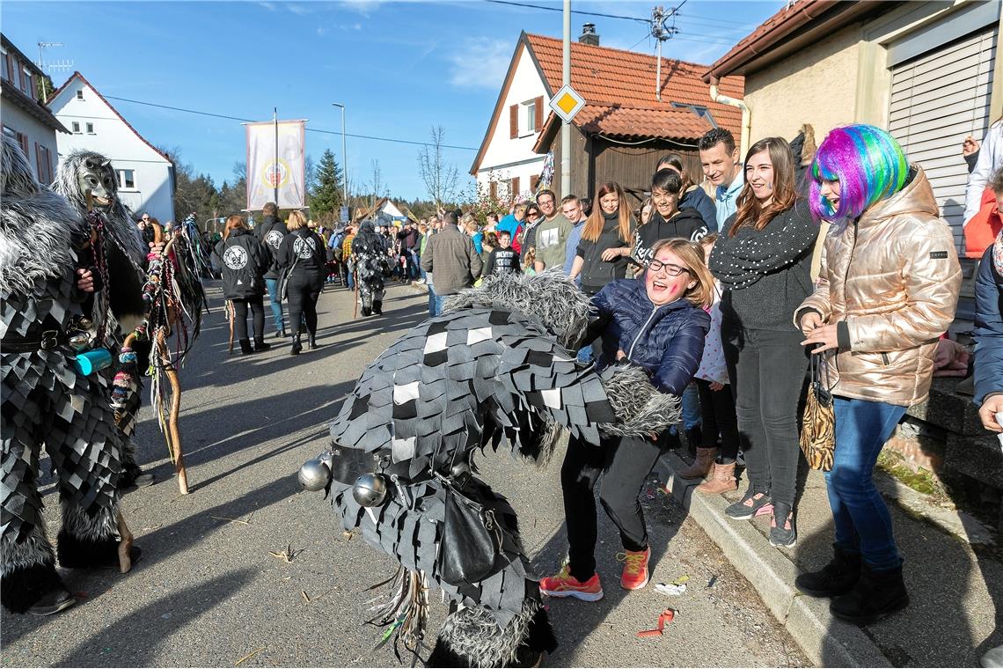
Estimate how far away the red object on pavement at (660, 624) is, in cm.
267.6
